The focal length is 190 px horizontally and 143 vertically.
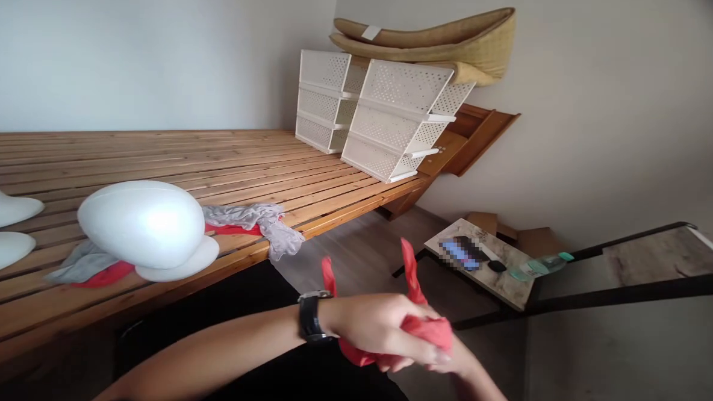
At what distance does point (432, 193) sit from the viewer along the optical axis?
5.222 feet

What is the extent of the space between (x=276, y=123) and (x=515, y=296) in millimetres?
1974

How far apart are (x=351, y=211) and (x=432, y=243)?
40.6 centimetres

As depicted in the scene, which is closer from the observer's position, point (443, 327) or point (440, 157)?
point (443, 327)

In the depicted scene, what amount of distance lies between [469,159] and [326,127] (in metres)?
0.930

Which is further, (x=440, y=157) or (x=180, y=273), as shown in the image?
(x=440, y=157)

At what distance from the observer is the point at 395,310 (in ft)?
0.745

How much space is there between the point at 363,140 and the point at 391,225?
2.864 ft

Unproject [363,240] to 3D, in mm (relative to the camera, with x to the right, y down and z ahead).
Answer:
(44, 365, 1322)

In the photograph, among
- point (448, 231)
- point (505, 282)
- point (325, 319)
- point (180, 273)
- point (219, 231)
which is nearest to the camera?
point (325, 319)

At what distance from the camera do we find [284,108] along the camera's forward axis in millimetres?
1472

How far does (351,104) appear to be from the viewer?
1.293 metres

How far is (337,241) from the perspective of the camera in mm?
1239

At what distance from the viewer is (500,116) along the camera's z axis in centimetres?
103.8

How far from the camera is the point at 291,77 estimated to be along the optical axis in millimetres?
1368

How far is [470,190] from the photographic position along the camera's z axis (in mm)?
1589

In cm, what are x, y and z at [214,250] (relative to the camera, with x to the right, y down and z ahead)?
(-40.0, 18.6, 50.4)

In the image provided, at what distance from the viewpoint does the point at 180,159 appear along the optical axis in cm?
83.6

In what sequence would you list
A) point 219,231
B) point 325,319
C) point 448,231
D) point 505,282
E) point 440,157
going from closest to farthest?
point 325,319, point 219,231, point 505,282, point 448,231, point 440,157

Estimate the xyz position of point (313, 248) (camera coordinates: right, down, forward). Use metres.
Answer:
(-0.260, 0.380, 1.117)

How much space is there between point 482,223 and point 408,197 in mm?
491

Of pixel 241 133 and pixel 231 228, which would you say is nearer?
pixel 231 228

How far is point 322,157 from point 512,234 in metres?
1.388
